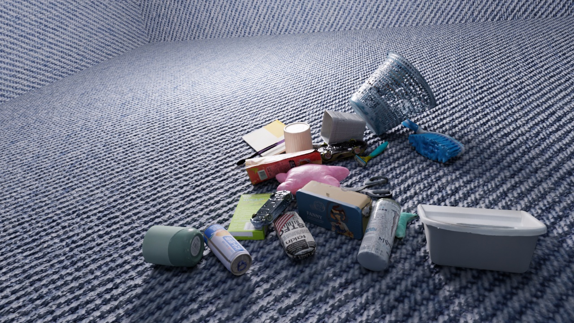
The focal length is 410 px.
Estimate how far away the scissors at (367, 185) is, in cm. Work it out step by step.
Opposite edges: (341, 187), (392, 196)
True size across the line of sight ≈ 13.0 cm
Size in pixels = sqrt((392 - 341)^2 + (196 - 187)^2) = 52 px
Depth = focal length * true size / size in pixels = 410 * 13.0 / 52 = 102.5 cm
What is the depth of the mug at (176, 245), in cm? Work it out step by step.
Opposite edges: (142, 243), (204, 248)
True size across the line of sight ≈ 13.4 cm
Size in pixels = sqrt((204 - 142)^2 + (248 - 243)^2) = 62 px
Depth = focal length * true size / size in pixels = 410 * 13.4 / 62 = 88.6 cm
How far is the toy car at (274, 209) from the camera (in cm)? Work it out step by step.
Opposite edges: (290, 191), (255, 228)
True size across the line of sight ≈ 11.7 cm
Size in pixels = sqrt((290 - 255)^2 + (228 - 191)^2) = 51 px
Depth = focal length * true size / size in pixels = 410 * 11.7 / 51 = 94.1 cm
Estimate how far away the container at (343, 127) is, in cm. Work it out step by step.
Opposite edges: (321, 127), (365, 127)
True size across the line of sight ≈ 13.7 cm
Size in pixels = 365 - 321 = 44 px
Depth = focal length * true size / size in pixels = 410 * 13.7 / 44 = 127.7 cm
